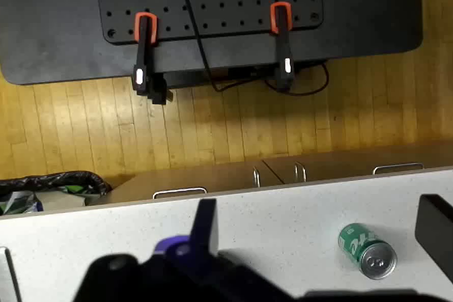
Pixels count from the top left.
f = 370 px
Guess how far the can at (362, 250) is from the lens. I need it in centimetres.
53.6cm
